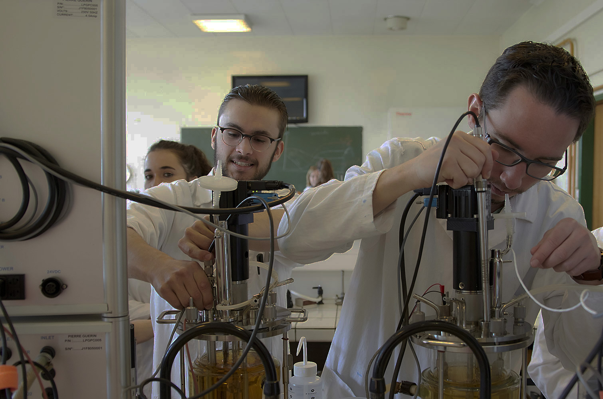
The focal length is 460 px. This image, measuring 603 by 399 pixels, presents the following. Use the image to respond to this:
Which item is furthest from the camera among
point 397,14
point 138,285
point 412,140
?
point 397,14

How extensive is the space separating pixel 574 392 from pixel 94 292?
5.51 feet

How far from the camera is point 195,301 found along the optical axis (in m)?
0.75

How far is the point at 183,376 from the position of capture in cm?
71

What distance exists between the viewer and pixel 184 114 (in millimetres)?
5680

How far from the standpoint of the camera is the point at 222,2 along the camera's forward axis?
14.9 ft

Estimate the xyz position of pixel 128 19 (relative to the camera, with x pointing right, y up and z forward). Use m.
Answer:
(-1.82, 1.90, 5.06)

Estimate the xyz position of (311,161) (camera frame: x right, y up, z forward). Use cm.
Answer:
(13, 44, 540)

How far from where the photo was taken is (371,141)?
541 cm

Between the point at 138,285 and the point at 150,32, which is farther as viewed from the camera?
the point at 150,32

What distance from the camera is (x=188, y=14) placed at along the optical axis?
488 cm

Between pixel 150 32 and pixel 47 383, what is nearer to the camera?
pixel 47 383

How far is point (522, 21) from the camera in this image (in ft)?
15.4

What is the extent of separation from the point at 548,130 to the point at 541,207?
0.35m

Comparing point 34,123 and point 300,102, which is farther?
point 300,102

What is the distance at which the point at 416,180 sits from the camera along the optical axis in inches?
30.8

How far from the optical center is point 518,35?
480 cm

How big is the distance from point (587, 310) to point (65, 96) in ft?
2.35

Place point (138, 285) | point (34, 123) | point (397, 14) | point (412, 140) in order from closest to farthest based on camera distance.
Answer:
point (34, 123), point (412, 140), point (138, 285), point (397, 14)

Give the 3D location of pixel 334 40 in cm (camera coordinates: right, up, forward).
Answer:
(39, 187, 544)

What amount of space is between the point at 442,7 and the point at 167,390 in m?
4.71

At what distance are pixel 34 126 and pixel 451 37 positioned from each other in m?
5.45

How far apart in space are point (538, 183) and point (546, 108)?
0.35m
